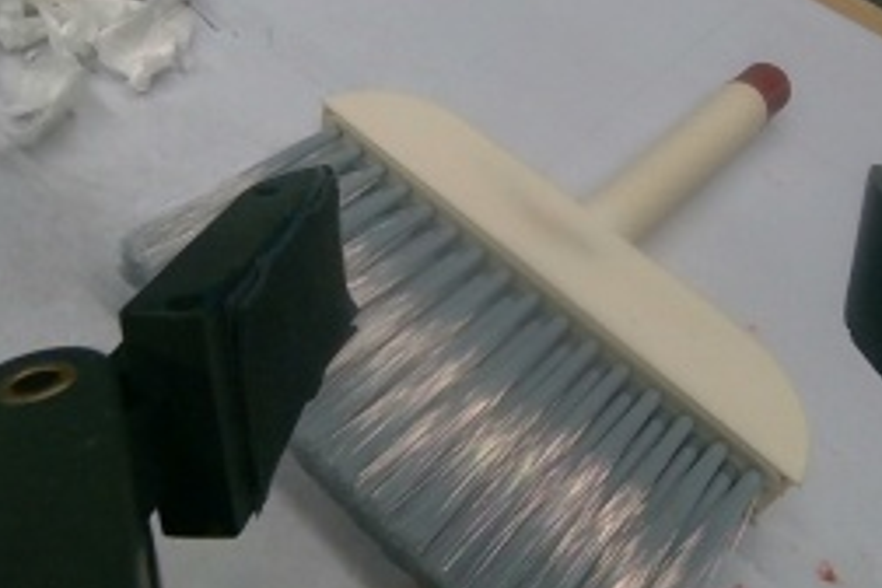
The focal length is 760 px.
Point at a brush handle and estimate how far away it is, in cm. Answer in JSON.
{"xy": [680, 162], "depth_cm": 26.6}
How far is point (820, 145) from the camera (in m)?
0.32
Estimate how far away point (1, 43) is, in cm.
23.0
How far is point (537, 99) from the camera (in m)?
0.29
